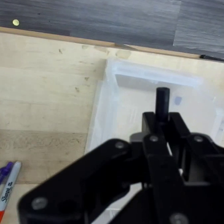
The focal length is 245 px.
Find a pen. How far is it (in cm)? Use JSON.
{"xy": [162, 98], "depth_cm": 17.2}
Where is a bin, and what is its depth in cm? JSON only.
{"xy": [134, 98], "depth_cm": 38.6}
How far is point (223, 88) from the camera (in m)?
0.416
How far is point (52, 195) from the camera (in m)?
0.087
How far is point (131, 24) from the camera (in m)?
1.301
